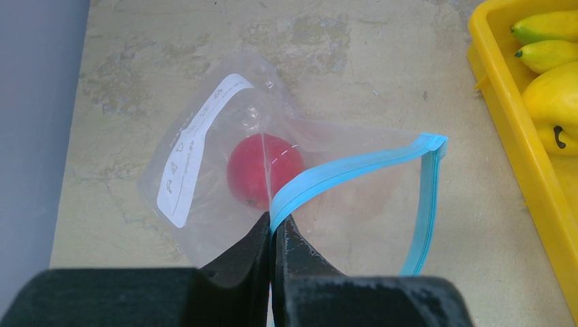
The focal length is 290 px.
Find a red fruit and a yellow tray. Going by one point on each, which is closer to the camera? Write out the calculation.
Red fruit: pixel (262, 146), depth ≈ 28.4 cm
Yellow tray: pixel (546, 174), depth ≈ 23.0 cm
Compare the depths: 23.0 < 28.4
Closer to the camera: yellow tray
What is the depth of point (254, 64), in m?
0.37
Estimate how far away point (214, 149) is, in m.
0.35
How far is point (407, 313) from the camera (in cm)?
3.0
